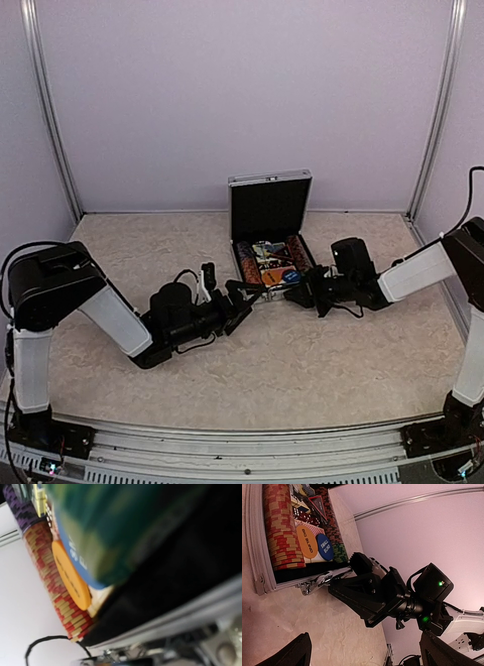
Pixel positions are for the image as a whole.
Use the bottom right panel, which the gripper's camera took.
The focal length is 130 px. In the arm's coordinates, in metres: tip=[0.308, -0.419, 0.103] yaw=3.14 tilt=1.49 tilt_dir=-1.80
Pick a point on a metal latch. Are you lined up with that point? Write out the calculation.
Metal latch: pixel (312, 584)
Spot straight below the gripper: (285, 646)
Gap right in the picture ≈ -0.017 m, after correcting for the viewing angle (in raw pixels, the point is right of the landing spot)
Gap up in the picture ≈ 0.069 m
Picture right, in the arm's axes = (cos(yaw), sin(yaw)) = (cos(3.14), sin(3.14)) = (-1.000, 0.002)
Picture up, in the arm's axes = (-sin(yaw), cos(yaw)) = (-0.002, -1.000)
Move = gap right × picture right + gap up × picture up = -0.017 × (-1.000, 0.002) + 0.069 × (-0.002, -1.000) = (0.017, -0.069) m
Goal = tip + move = (0.308, -0.419) + (0.017, -0.069) = (0.325, -0.488) m
Length of the move = √(0.017² + (-0.069)²) = 0.071 m
Lined up (within 0.02 m)? 0.071 ≥ 0.02, so no
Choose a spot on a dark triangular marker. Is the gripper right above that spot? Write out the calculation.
Dark triangular marker: pixel (317, 502)
Spot straight below the gripper: (285, 646)
Gap right in the picture ≈ -0.092 m, after correcting for the viewing angle (in raw pixels, the point is right of the landing spot)
Gap up in the picture ≈ 0.199 m
Picture right, in the arm's axes = (cos(yaw), sin(yaw)) = (cos(3.14), sin(3.14)) = (-1.000, 0.002)
Picture up, in the arm's axes = (-sin(yaw), cos(yaw)) = (-0.002, -1.000)
Move = gap right × picture right + gap up × picture up = -0.092 × (-1.000, 0.002) + 0.199 × (-0.002, -1.000) = (0.092, -0.199) m
Goal = tip + move = (0.308, -0.419) + (0.092, -0.199) = (0.400, -0.618) m
Length of the move = √(0.092² + (-0.199)²) = 0.219 m
Lined up (within 0.02 m)? 0.219 ≥ 0.02, so no
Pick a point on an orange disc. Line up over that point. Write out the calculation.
Orange disc: pixel (307, 542)
Spot straight below the gripper: (285, 646)
Gap right in the picture ≈ -0.053 m, after correcting for the viewing angle (in raw pixels, the point is right of the landing spot)
Gap up in the picture ≈ 0.118 m
Picture right, in the arm's axes = (cos(yaw), sin(yaw)) = (cos(3.14), sin(3.14)) = (-1.000, 0.002)
Picture up, in the arm's axes = (-sin(yaw), cos(yaw)) = (-0.002, -1.000)
Move = gap right × picture right + gap up × picture up = -0.053 × (-1.000, 0.002) + 0.118 × (-0.002, -1.000) = (0.053, -0.118) m
Goal = tip + move = (0.308, -0.419) + (0.053, -0.118) = (0.361, -0.537) m
Length of the move = √(0.053² + (-0.118)²) = 0.129 m
Already lined up (within 0.02 m)? 0.129 ≥ 0.02, so no
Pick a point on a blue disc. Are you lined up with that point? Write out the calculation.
Blue disc: pixel (324, 546)
Spot straight below the gripper: (285, 646)
Gap right in the picture ≈ -0.027 m, after correcting for the viewing angle (in raw pixels, the point is right of the landing spot)
Gap up in the picture ≈ 0.143 m
Picture right, in the arm's axes = (cos(yaw), sin(yaw)) = (cos(3.14), sin(3.14)) = (-1.000, 0.002)
Picture up, in the arm's axes = (-sin(yaw), cos(yaw)) = (-0.002, -1.000)
Move = gap right × picture right + gap up × picture up = -0.027 × (-1.000, 0.002) + 0.143 × (-0.002, -1.000) = (0.027, -0.143) m
Goal = tip + move = (0.308, -0.419) + (0.027, -0.143) = (0.335, -0.562) m
Length of the move = √(0.027² + (-0.143)²) = 0.146 m
Lined up (within 0.02 m)? 0.146 ≥ 0.02, so no
